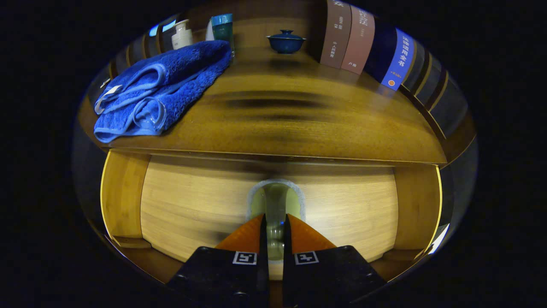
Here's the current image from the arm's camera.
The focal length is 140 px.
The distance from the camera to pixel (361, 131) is 9.8 cm.
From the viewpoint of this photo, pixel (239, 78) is 13.0 cm away.
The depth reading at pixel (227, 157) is 8.7 cm.
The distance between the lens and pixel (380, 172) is 19.6 cm.
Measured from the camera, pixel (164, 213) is 16.0 cm away.
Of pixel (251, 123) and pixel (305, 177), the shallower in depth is pixel (251, 123).
